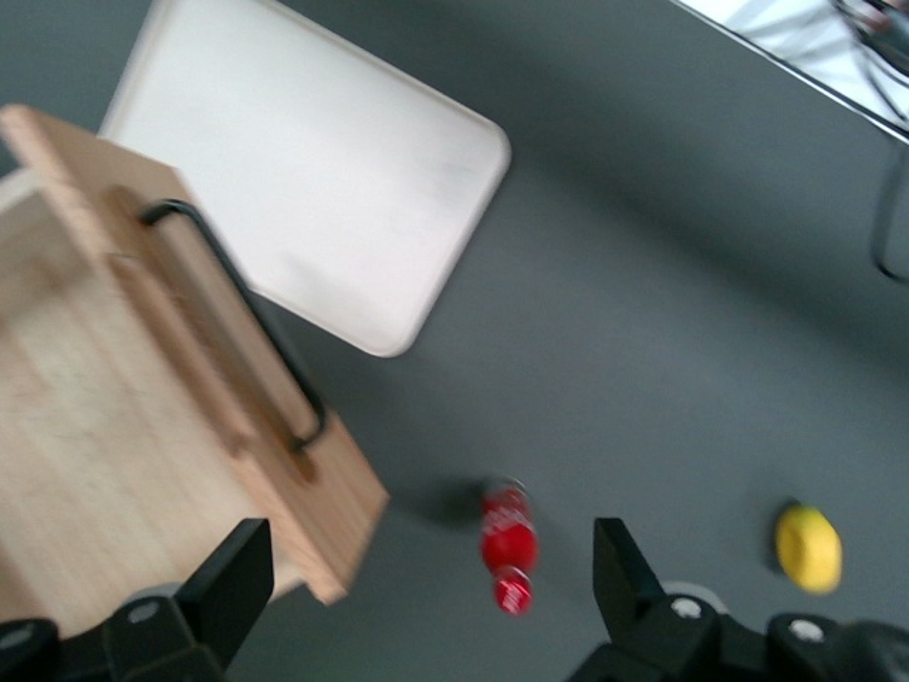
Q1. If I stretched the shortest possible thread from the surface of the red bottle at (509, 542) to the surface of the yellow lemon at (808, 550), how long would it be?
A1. Approximately 280 millimeters.

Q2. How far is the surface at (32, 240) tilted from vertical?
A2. Approximately 14 deg.

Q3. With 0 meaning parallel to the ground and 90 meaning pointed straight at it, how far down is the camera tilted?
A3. Approximately 82 deg.

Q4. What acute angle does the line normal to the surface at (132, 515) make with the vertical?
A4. Approximately 3 deg.

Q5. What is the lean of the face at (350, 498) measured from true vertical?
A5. Approximately 2 deg.

